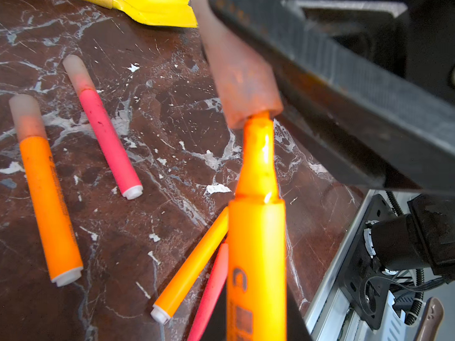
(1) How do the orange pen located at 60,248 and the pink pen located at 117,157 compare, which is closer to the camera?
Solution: The orange pen
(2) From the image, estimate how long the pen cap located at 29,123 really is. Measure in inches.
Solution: 1.3 in
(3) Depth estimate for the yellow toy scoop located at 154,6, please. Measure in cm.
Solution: 28.5 cm
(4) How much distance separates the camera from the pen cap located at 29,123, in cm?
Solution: 15.4 cm
